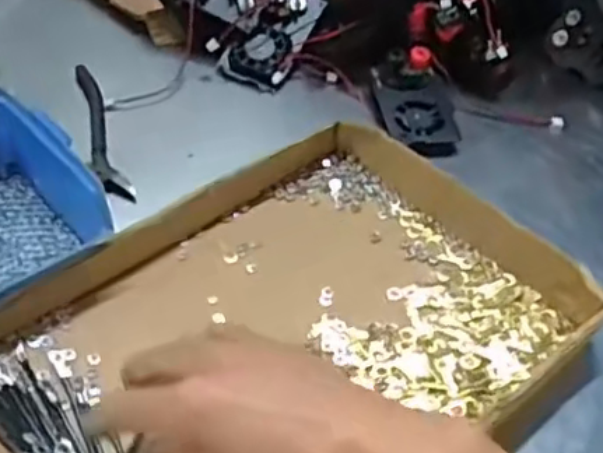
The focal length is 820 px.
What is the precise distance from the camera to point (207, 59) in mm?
657

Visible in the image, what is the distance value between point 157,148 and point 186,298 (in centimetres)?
14.3

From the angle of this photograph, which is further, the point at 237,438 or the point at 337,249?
the point at 337,249

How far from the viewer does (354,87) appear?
0.652 m

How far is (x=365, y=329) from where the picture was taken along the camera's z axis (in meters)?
0.482

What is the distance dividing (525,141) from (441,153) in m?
0.074

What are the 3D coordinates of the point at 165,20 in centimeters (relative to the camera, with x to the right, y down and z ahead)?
(-11.2, -16.9, 67.6)

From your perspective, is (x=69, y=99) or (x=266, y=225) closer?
(x=266, y=225)

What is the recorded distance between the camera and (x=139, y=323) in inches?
18.60

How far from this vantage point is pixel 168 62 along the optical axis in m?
0.667

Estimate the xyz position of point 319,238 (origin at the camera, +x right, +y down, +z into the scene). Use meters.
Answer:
(0.012, 0.008, 0.533)

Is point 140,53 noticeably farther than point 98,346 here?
Yes

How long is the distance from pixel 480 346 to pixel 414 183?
0.133m

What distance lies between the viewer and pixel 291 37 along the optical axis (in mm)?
659

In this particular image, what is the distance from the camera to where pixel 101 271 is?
0.479 m

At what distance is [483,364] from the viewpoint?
46.9 centimetres

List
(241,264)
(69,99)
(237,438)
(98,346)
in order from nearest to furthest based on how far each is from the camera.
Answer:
(237,438) → (98,346) → (241,264) → (69,99)

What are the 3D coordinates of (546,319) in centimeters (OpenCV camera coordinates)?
(14.9, 5.7, 50.0)

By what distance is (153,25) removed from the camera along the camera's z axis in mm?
676

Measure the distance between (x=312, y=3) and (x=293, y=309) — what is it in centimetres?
29.6

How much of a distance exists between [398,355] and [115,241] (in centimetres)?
17.9

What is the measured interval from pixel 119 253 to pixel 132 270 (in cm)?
1.6

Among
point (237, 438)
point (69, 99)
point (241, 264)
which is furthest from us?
point (69, 99)
